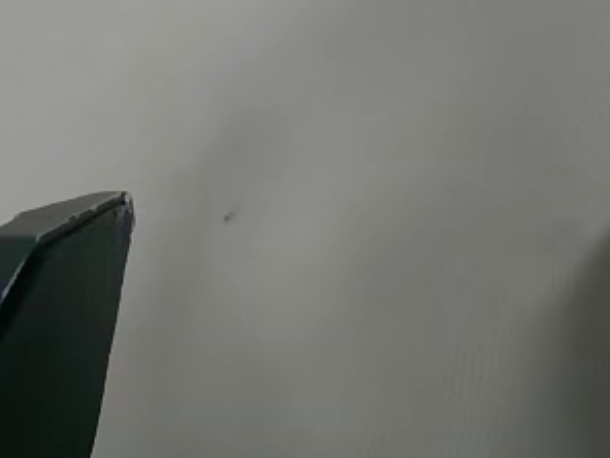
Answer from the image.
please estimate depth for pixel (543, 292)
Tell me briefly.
The depth of pixel (543, 292) is 11.1cm.
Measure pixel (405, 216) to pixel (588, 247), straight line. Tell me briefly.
distance from pixel (405, 216) to pixel (588, 247) is roughly 2.6cm
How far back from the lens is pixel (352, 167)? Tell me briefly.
The range from the camera to pixel (352, 167) is 12.5cm.
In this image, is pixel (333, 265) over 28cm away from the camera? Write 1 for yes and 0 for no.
0
